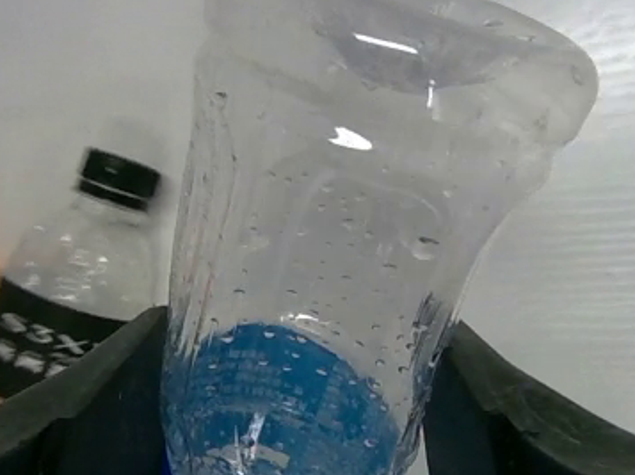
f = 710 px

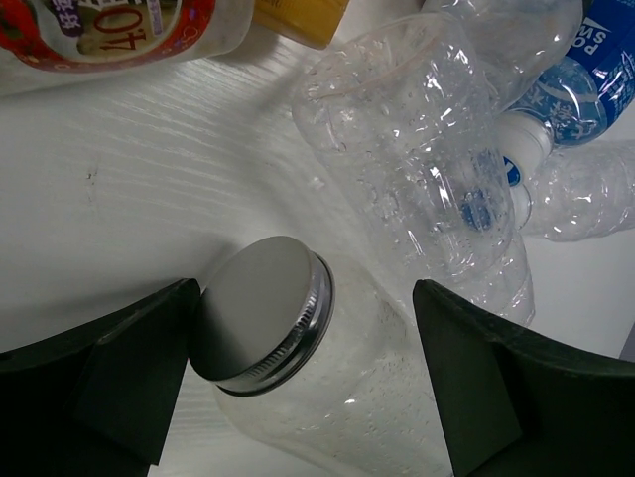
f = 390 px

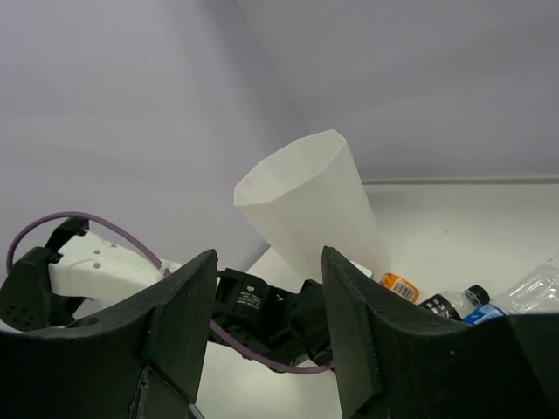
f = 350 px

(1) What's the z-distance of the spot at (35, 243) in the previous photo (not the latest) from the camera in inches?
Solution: Depth: 4.7 in.
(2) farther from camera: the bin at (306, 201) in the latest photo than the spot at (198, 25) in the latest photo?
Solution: no
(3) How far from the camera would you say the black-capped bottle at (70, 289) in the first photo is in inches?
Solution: The black-capped bottle at (70, 289) in the first photo sits about 11.0 in away.
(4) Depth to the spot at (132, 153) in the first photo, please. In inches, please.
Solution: I'd say 12.9 in.
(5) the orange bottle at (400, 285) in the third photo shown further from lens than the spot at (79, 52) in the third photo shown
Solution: no
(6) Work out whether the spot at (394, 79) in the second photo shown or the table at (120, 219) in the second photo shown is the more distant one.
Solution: It would be the table at (120, 219) in the second photo shown.
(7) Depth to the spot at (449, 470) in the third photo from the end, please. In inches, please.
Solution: Roughly 4.5 in from the viewpoint.
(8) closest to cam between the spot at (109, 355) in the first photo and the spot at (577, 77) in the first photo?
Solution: I'd say the spot at (109, 355) in the first photo.
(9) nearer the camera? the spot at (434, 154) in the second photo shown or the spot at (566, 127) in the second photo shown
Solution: The spot at (434, 154) in the second photo shown is in front.
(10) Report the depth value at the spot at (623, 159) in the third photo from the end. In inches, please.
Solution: Roughly 10.2 in.
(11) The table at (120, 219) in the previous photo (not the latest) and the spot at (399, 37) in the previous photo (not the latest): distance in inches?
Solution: They're about 4.3 in apart.
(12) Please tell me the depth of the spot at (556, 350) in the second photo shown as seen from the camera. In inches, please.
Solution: Depth: 3.1 in.
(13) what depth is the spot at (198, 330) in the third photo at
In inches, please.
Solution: Close to 4.4 in.
